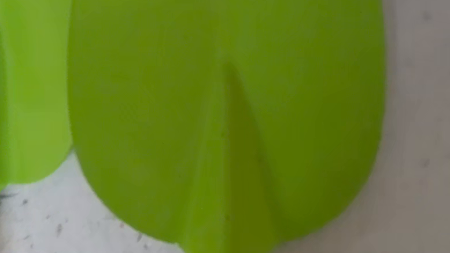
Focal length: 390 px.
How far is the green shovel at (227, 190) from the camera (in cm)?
9.3
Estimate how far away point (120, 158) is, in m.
0.09
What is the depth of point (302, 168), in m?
0.09
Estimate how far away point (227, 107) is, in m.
0.09
